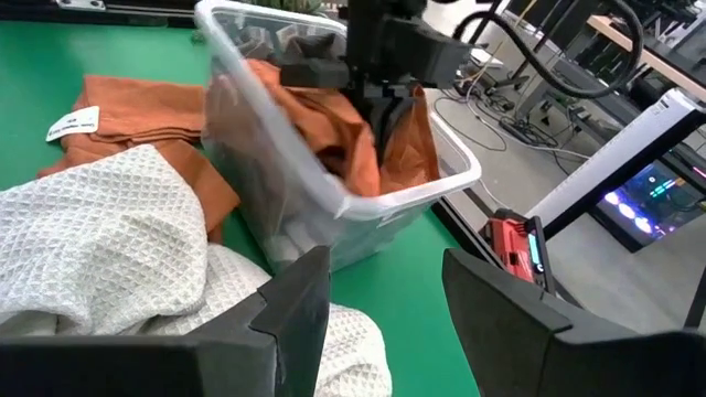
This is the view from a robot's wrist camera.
Looking at the spot at column 105, row 210 and the spot at column 687, row 182, the camera sits closer to the spot at column 105, row 210.
Of the spot at column 196, row 93 and the spot at column 533, row 247, the camera is closer to the spot at column 196, row 93.
Of the spot at column 597, row 210 and the spot at column 135, row 121, the more distant from the viewpoint is the spot at column 597, row 210.
The range from the camera to the spot at column 500, row 52 is 303 cm.
The distance from the spot at column 597, row 210 to the spot at column 500, row 52 is 157 cm.
Taking depth into account, the spot at column 687, row 182 and the spot at column 135, row 121 are 260 cm apart.
The estimated distance from the spot at column 105, row 210 to the spot at column 196, row 93 is 21 cm.
